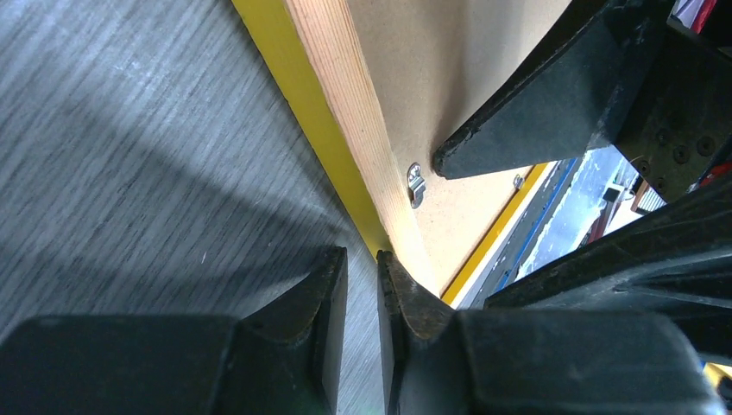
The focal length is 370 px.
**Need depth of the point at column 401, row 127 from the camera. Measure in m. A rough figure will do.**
0.13m.

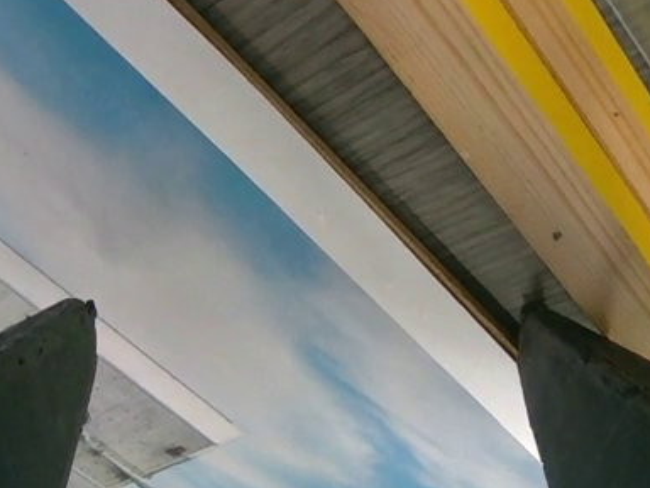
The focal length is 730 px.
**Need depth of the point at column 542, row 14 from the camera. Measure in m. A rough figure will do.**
0.11m.

